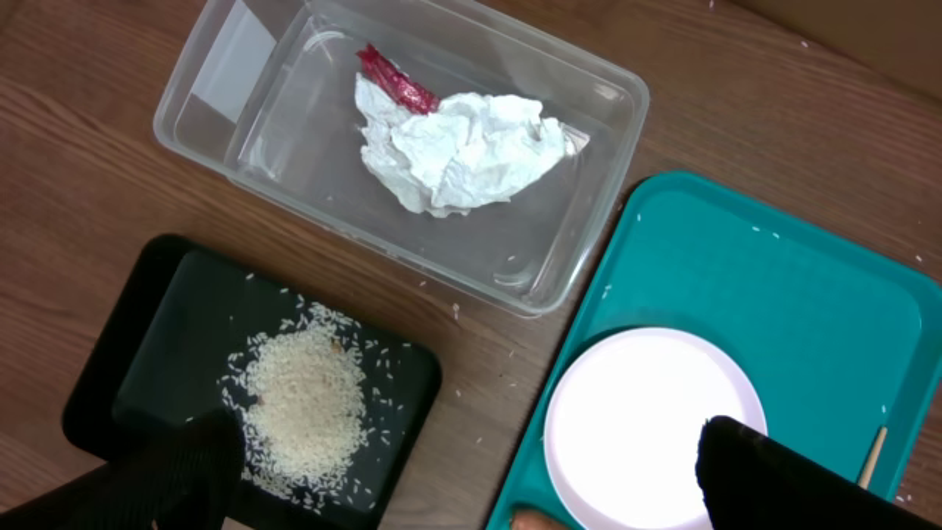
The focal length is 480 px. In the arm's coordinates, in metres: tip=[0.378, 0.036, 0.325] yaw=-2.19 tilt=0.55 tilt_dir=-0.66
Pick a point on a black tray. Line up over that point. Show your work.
Black tray: pixel (195, 306)
Where the gripper would land: (460, 337)
Offset right in the picture ≈ -0.235 m
Offset up in the picture ≈ 0.024 m
Picture right, in the arm's axes = (cos(yaw), sin(yaw)) = (cos(-2.19), sin(-2.19)) = (-0.580, -0.814)
Picture up, in the arm's axes = (-sin(yaw), cos(yaw)) = (0.814, -0.580)
Move = offset right × picture right + offset up × picture up = -0.235 × (-0.580, -0.814) + 0.024 × (0.814, -0.580) = (0.156, 0.177) m
Target = tip + move = (0.378, 0.036) + (0.156, 0.177) = (0.534, 0.213) m
Length of the move = √(0.156² + 0.177²) = 0.236 m
Lined up before moving (within 0.02 m)? 0.236 ≥ 0.02, so no
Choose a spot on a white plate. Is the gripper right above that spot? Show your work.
White plate: pixel (652, 382)
Where the gripper would land: (460, 337)
Offset right in the picture ≈ 0.169 m
Offset up in the picture ≈ -0.036 m
Picture right, in the arm's axes = (cos(yaw), sin(yaw)) = (cos(-2.19), sin(-2.19)) = (-0.580, -0.814)
Picture up, in the arm's axes = (-sin(yaw), cos(yaw)) = (0.814, -0.580)
Move = offset right × picture right + offset up × picture up = 0.169 × (-0.580, -0.814) + (-0.036) × (0.814, -0.580) = (-0.127, -0.117) m
Target = tip + move = (0.378, 0.036) + (-0.127, -0.117) = (0.251, -0.081) m
Length of the move = √((-0.127)² + (-0.117)²) = 0.173 m
Lined up (within 0.02 m)? 0.173 ≥ 0.02, so no
